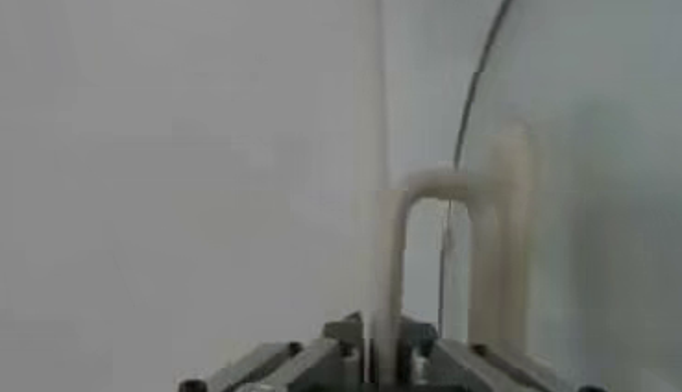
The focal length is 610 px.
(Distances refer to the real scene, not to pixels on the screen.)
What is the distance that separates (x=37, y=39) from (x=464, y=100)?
37.1 cm

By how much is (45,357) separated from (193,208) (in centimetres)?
18.5

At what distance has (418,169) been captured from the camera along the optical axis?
0.453 m

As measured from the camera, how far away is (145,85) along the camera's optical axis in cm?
52.6

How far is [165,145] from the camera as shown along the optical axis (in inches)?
21.02

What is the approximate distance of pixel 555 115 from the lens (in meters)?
0.252

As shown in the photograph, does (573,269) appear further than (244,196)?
No

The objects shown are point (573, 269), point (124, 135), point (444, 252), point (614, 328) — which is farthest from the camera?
point (124, 135)

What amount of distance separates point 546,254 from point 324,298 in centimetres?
32.0

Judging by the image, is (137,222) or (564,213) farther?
(137,222)

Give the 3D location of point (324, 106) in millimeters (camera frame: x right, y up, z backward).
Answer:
(-15, 81, -547)

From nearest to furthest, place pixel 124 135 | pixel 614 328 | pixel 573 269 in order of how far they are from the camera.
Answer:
pixel 614 328
pixel 573 269
pixel 124 135

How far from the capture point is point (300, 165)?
552mm

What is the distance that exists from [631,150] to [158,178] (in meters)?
0.421

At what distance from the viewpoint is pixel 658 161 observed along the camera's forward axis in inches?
7.58

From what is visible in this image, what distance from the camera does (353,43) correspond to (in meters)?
0.541

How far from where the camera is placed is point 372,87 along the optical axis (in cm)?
54.8

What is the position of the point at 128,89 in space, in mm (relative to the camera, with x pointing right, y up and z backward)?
(-183, 92, -524)

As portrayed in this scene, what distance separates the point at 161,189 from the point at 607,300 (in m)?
0.406

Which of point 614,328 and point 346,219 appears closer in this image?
point 614,328

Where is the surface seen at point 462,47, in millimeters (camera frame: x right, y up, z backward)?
(71, 86, -350)

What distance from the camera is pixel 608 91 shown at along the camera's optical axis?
215mm

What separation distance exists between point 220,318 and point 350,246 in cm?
13.5
